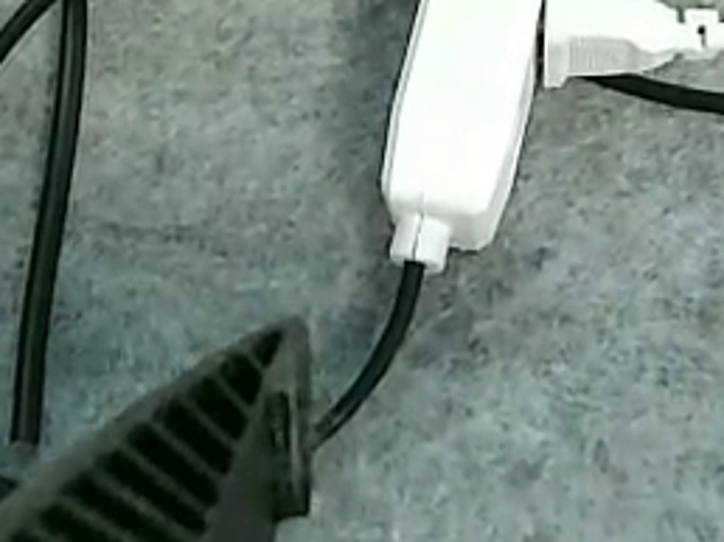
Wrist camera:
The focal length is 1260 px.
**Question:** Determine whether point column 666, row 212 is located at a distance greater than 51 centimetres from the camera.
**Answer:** Nope.

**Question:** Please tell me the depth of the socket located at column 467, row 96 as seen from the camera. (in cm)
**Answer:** Roughly 20.5 centimetres.

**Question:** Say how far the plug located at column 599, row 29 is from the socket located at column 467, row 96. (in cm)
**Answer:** My estimate is 2.7 centimetres.

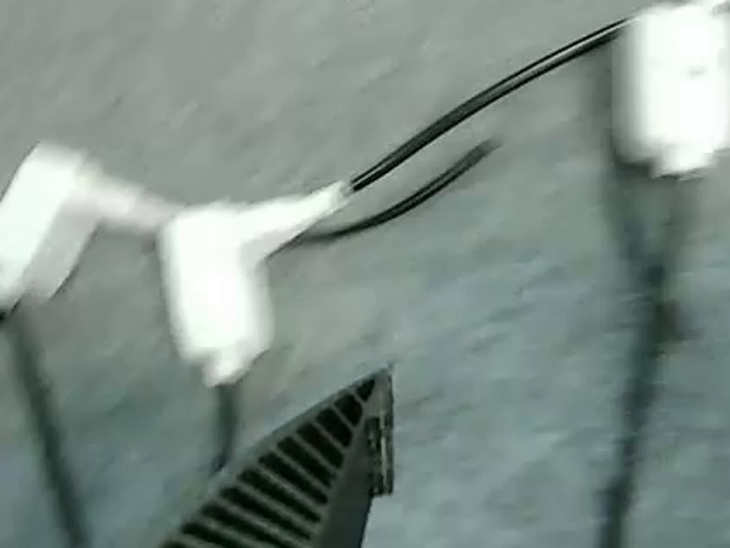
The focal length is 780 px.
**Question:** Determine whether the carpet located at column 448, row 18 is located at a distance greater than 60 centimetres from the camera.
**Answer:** Nope.

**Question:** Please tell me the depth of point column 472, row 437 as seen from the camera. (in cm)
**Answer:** Roughly 23.5 centimetres.

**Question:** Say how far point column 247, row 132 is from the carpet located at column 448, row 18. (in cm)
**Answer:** My estimate is 8.9 centimetres.

